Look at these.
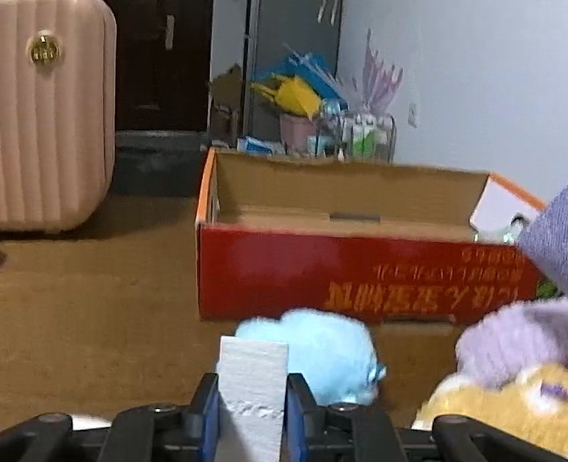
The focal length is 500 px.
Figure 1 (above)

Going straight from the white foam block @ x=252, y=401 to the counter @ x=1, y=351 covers 22 centimeters.
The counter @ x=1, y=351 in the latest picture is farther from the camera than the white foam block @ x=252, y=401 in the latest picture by 14 centimeters.
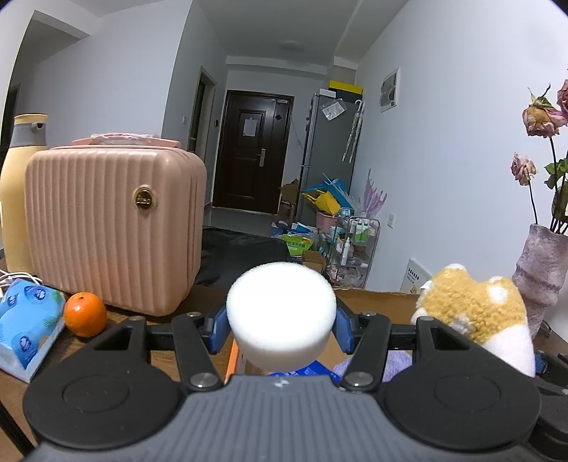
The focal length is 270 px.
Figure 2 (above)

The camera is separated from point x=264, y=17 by 231 centimeters.
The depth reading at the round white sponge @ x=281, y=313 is 12 centimeters.
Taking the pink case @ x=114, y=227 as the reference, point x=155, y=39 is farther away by 161 centimeters.
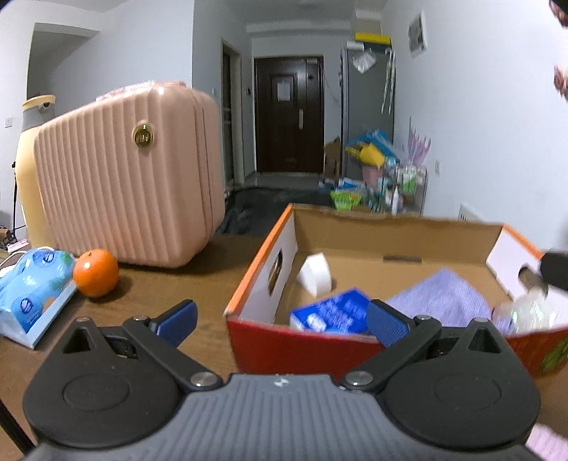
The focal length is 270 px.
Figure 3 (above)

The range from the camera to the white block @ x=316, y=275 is 28 centimeters.
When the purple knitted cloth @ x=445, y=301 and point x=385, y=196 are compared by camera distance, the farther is point x=385, y=196.
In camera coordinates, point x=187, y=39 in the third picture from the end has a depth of 437 centimeters.
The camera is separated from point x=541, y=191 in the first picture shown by 111 centimeters.
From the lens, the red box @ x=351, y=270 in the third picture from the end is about 33 centimeters away.
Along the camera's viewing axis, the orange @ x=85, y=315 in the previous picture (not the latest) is 25 centimeters out.
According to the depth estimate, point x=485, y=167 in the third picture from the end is 137 centimeters from the camera.
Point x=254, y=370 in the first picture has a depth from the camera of 14 centimeters.
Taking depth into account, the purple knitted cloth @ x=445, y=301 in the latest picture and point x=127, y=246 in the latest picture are 37 centimeters apart.
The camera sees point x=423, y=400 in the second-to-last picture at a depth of 5 centimeters.
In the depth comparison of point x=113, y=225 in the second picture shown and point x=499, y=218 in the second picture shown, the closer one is point x=113, y=225 in the second picture shown.
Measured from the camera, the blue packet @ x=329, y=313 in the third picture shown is 22 centimeters away.
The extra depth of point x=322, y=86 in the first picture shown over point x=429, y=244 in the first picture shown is 212 centimeters.
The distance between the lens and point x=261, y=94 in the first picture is 275 centimeters.
